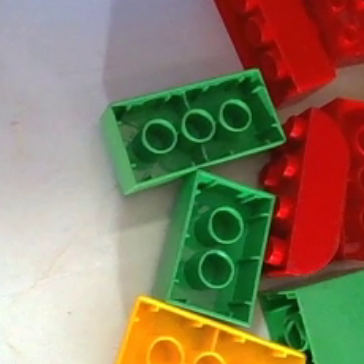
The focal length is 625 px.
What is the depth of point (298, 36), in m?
0.245
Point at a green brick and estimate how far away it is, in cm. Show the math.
Location: (217, 247)
Edges: (169, 235), (262, 258)
Apparent size = √((262 - 169)² + (258 - 235)²) = 96 px
True size ≈ 3.4 cm
Depth = focal length × true size / apparent size = 625 × 3.4 / 96 = 22.1 cm
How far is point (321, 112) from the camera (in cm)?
23.7
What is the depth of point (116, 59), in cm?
25.5
